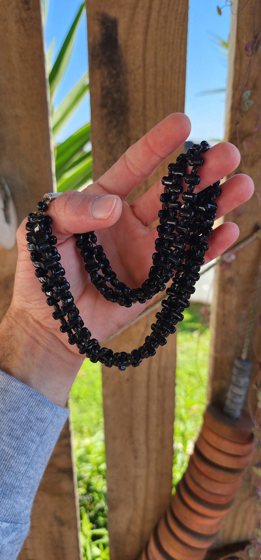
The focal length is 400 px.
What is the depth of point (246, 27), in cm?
31.7
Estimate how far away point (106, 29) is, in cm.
31.3
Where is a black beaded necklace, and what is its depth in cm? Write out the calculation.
Position in the image: (157, 273)
Edge pixels: (60, 327), (219, 192)
Size in pixels = √((219 − 60)² + (327 − 192)²) = 209 px
True size ≈ 14.5 cm
Depth = focal length × true size / size in pixels = 400 × 14.5 / 209 = 27.8 cm
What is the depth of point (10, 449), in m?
0.28
